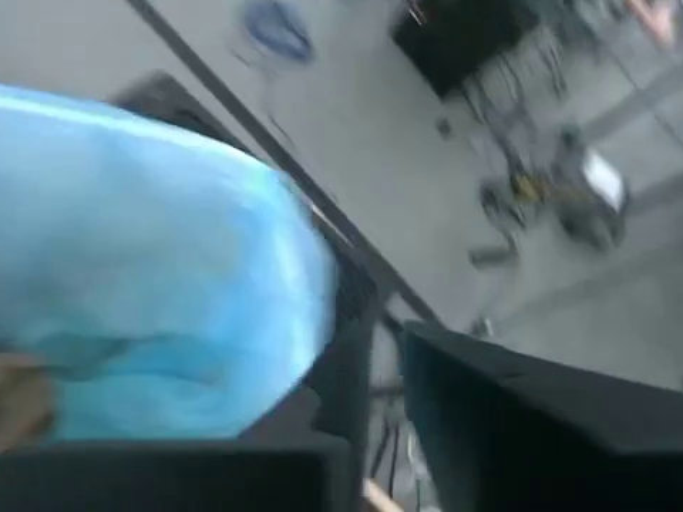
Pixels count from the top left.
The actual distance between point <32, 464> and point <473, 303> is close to 76.5 inches.
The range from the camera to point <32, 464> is 1.4 inches.
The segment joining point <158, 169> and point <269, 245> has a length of 2.6 inches.
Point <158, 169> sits 8.8 inches from the camera.
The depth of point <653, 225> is 120.7 inches.
